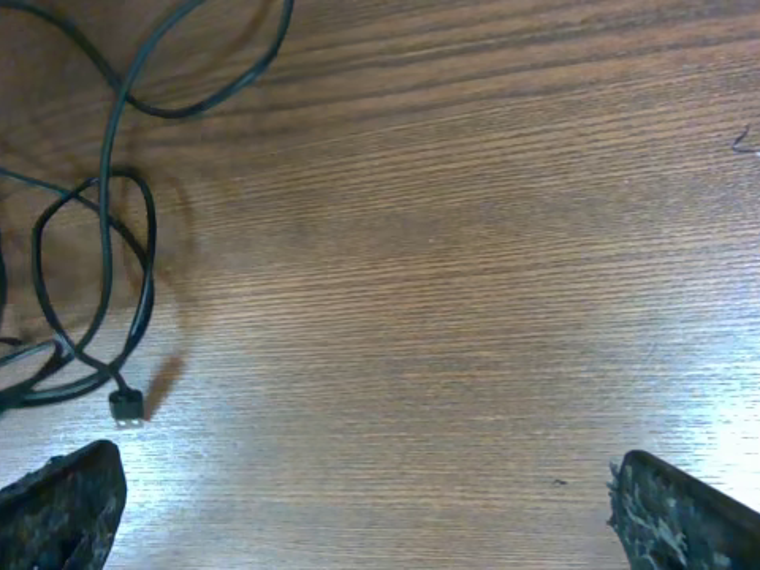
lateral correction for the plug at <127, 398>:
left by 12.8 centimetres
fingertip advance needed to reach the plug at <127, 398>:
14.2 centimetres
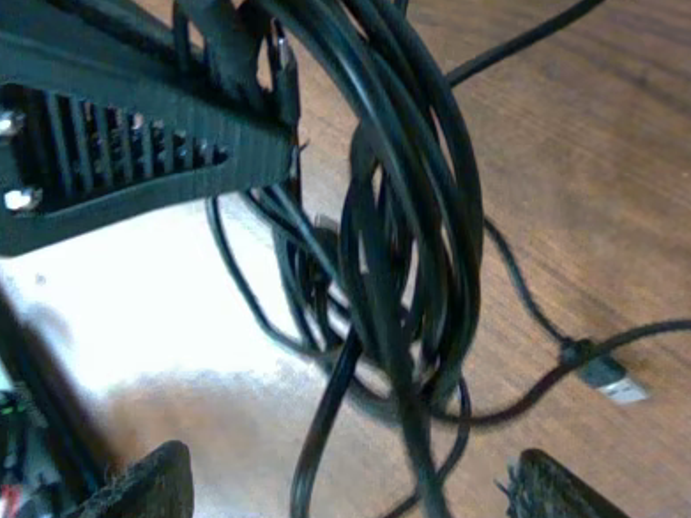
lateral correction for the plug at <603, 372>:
right by 8.7 centimetres
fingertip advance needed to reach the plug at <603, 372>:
9.7 centimetres
